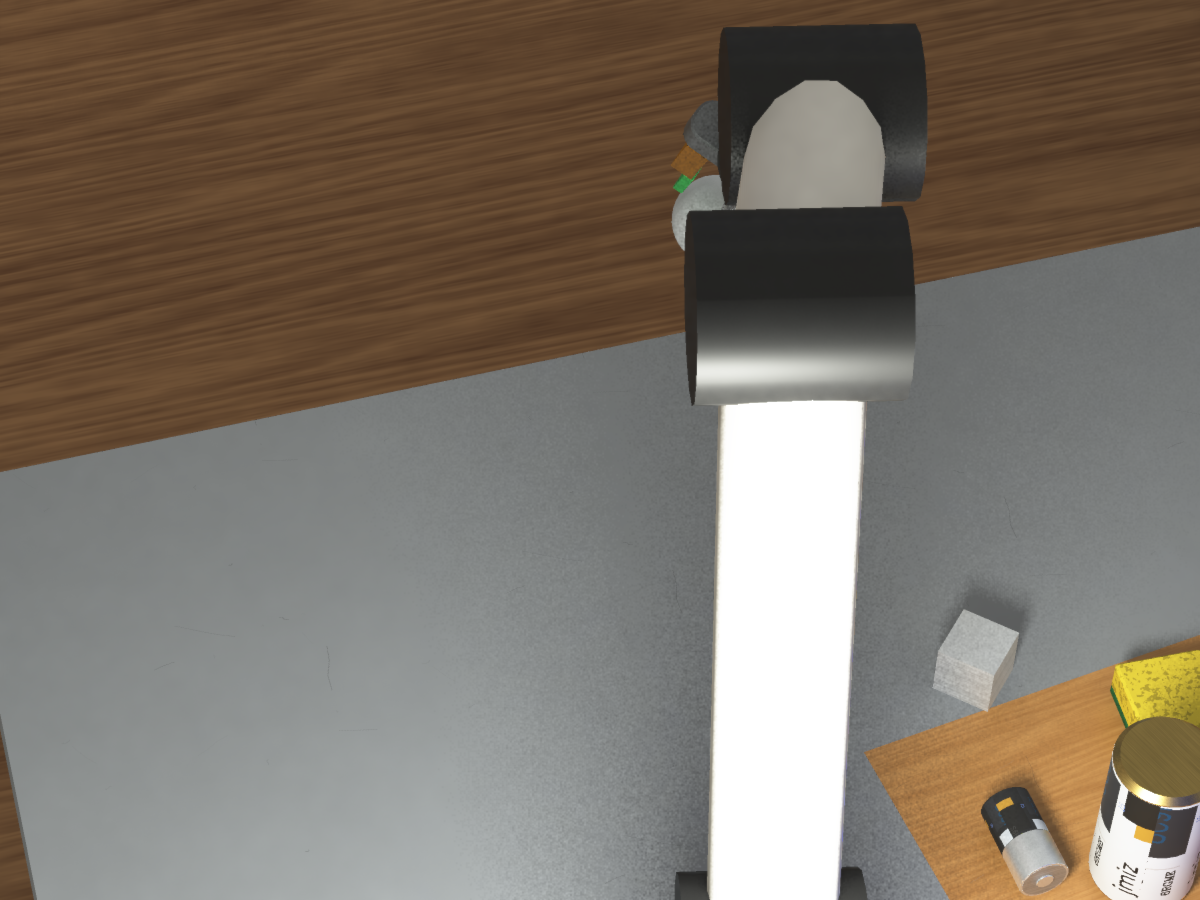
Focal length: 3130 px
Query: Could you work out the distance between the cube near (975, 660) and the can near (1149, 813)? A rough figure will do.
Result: ~0.2 meters
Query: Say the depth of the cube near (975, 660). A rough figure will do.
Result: ~2.0 meters
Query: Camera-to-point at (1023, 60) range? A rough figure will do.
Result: ~3.4 meters
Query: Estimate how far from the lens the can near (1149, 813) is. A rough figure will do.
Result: ~1.9 meters
